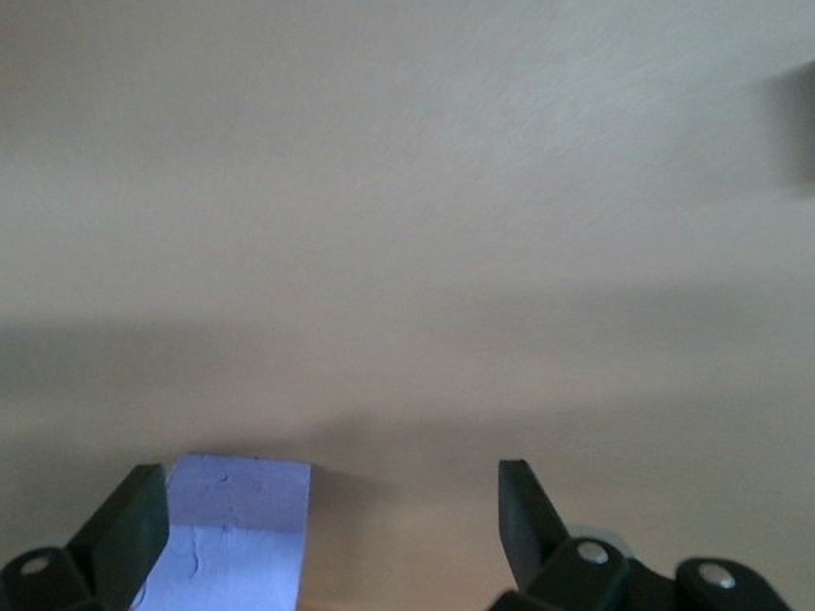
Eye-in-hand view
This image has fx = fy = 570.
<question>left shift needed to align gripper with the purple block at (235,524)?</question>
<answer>yep</answer>
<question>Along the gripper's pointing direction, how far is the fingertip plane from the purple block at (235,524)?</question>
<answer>4.1 cm</answer>
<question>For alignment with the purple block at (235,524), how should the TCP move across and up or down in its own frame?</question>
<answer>4.0 cm to the left; 4.3 cm down</answer>
